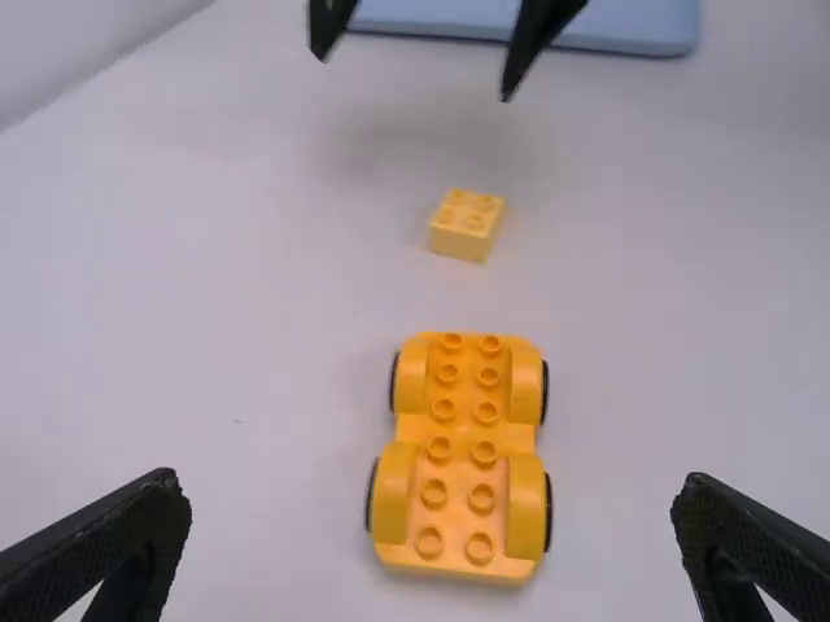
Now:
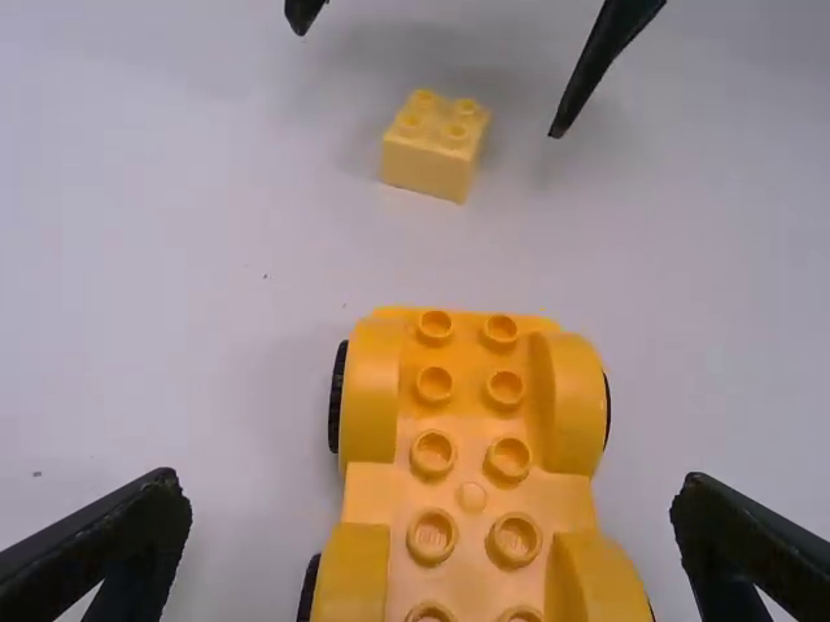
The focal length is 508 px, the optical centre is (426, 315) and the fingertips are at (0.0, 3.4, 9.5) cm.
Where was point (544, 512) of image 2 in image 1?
[503, 441]
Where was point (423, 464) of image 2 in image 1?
[438, 414]
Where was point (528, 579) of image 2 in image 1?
[491, 473]
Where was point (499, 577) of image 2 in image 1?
[475, 470]
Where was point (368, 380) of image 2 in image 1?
[408, 370]
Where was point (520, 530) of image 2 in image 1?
[487, 447]
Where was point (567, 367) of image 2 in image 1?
[520, 365]
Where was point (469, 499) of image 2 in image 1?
[462, 432]
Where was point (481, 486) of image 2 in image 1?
[469, 426]
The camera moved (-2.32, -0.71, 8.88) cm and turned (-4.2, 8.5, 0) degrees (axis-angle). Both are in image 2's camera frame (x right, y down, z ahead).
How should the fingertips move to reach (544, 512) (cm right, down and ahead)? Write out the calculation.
Match in image 1: (503, 441)
Lens distortion: small
Corrected for the turn = (503, 441) rotated by (4.2, -8.5, 0) degrees = (426, 401)
Parallax in x = 426 - 544 = -118 px
Pixels from centre = 426 - 426 = 0 px
Depth = (focal length * move right - pixels from centre * move ahead) / parallax = (508 * (-2.32) - 0 * 8.88) / (-118) = (-1178.56 - 0) / (-118) = -1178.56 / (-118) = 10.0 cm
Right of the camera = (x - centre x) * depth / focal length = (544 - 426) * 10.0 / 508 = 2.3 cm
Down from the camera = (y - centre y) * depth / focal length = (512 - 315) * 10.0 / 508 = 3.9 cm
From the fingertips = (right, down, depth) - fingertips = (2.3, 3.9, 10.0) - (0.0, 3.4, 9.5) = (2.3, 0.5, 0.5) cm
Between the fingers? maybe
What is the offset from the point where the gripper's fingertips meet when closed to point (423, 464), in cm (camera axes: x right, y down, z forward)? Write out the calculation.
Match in image 1: (438, 414)
Lens distortion: small
Corrected for the turn = (438, 414) rotated by (4.2, -8.5, 0) degrees = (363, 376)
Parallax in y = 376 - 464 = -88 px
Pixels from centre = 376 - 315 = 61 px
Depth = (focal length * move down - pixels from centre * move ahead) / parallax = (508 * (-0.71) - 61 * 8.88) / (-88) = (-360.68 - 541.68) / (-88) = -902.36 / (-88) = 10.3 cm
Right of the camera = (x - centre x) * depth / focal length = (423 - 426) * 10.3 / 508 = -0.1 cm
Down from the camera = (y - centre y) * depth / focal length = (464 - 315) * 10.3 / 508 = 3.0 cm
From the fingertips = (right, down, depth) - fingertips = (-0.1, 3.0, 10.3) - (0.0, 3.4, 9.5) = (-0.1, -0.4, 0.8) cm
Between the fingers? maybe
